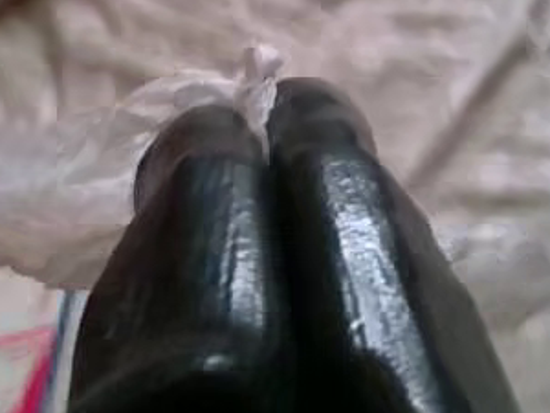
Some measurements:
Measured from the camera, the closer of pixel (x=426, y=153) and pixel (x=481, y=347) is pixel (x=481, y=347).
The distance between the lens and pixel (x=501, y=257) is 34.0 cm.
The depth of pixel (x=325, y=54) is 39.8 cm.
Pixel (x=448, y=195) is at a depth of 35.5 cm.
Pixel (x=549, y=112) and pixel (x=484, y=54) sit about 4.9 cm from each other.
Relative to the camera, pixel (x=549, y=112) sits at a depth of 39.4 cm.
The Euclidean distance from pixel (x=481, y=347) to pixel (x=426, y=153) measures 31.0 cm.
